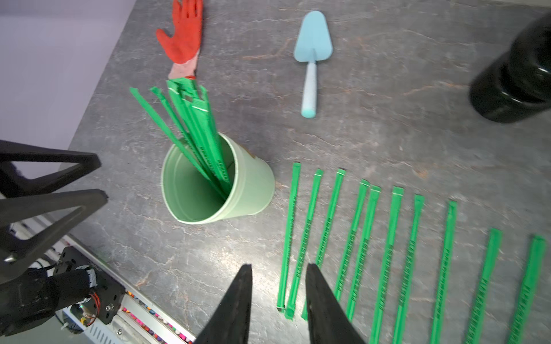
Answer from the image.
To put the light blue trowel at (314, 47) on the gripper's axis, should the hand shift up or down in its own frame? up
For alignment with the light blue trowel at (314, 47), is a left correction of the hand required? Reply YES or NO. NO
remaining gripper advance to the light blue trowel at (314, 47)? 37.6 cm
